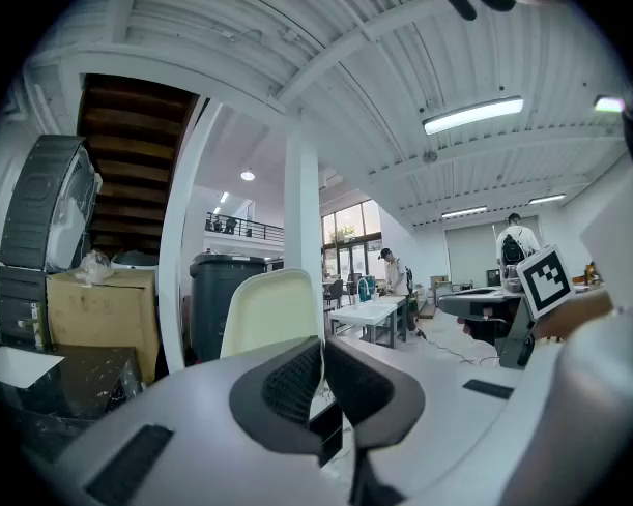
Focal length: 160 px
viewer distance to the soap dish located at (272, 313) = 5 inches
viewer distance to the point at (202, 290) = 35 inches
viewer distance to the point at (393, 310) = 61 inches
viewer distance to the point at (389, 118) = 54 inches
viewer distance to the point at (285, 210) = 53 inches
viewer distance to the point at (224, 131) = 119 inches
